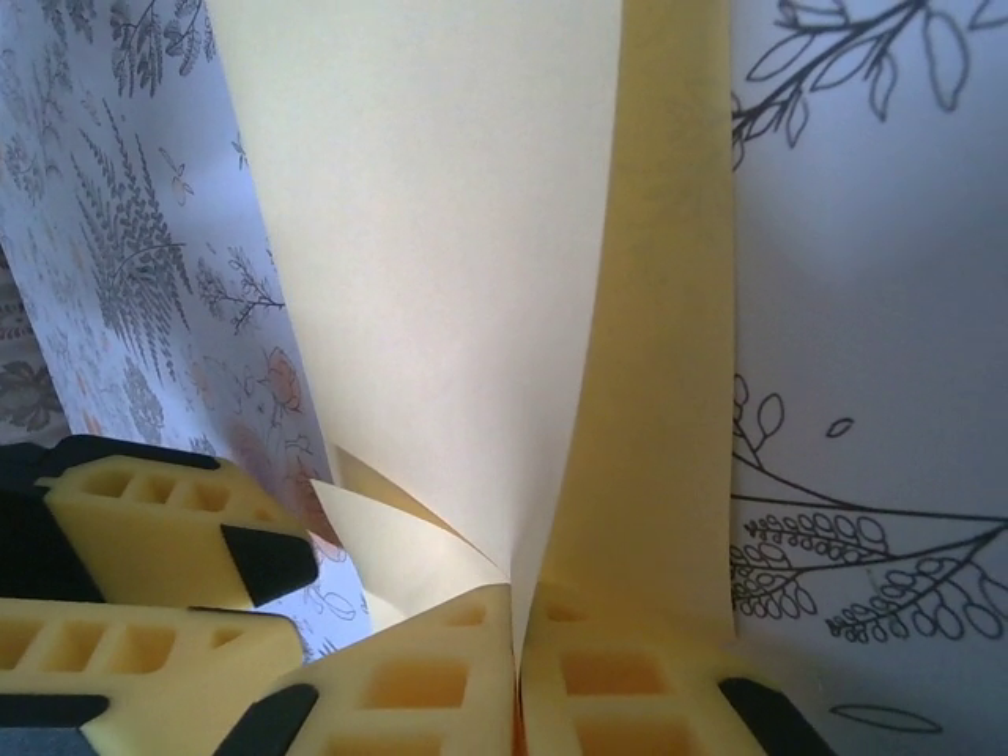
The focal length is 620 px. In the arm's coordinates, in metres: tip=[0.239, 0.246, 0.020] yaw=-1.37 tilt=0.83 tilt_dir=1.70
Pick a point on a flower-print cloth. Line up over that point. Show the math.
Flower-print cloth: at (134, 240)
Spot straight below the gripper: (551, 587)
Offset right in the picture ≈ -0.201 m
Offset up in the picture ≈ 0.033 m
Picture right, in the arm's axes = (cos(yaw), sin(yaw)) = (cos(-1.37), sin(-1.37)) = (0.199, -0.980)
Picture up, in the arm's axes = (-sin(yaw), cos(yaw)) = (0.980, 0.199)
Move = offset right × picture right + offset up × picture up = -0.201 × (0.199, -0.980) + 0.033 × (0.980, 0.199) = (-0.008, 0.204) m
Target = tip + move = (0.239, 0.246) + (-0.008, 0.204) = (0.231, 0.450) m
Length of the move = √((-0.008)² + 0.204²) = 0.204 m
Lined up before the move (within 0.02 m)? 0.204 ≥ 0.02, so no
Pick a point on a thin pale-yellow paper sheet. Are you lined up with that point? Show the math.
Thin pale-yellow paper sheet: at (495, 180)
Spot straight below the gripper: (551, 587)
Offset right in the picture ≈ -0.010 m
Offset up in the picture ≈ 0.061 m
Picture right, in the arm's axes = (cos(yaw), sin(yaw)) = (cos(-1.37), sin(-1.37)) = (0.199, -0.980)
Picture up, in the arm's axes = (-sin(yaw), cos(yaw)) = (0.980, 0.199)
Move = offset right × picture right + offset up × picture up = -0.010 × (0.199, -0.980) + 0.061 × (0.980, 0.199) = (0.058, 0.022) m
Target = tip + move = (0.239, 0.246) + (0.058, 0.022) = (0.297, 0.268) m
Length of the move = √(0.058² + 0.022²) = 0.062 m
Lined up (within 0.02 m)? 0.062 ≥ 0.02, so no
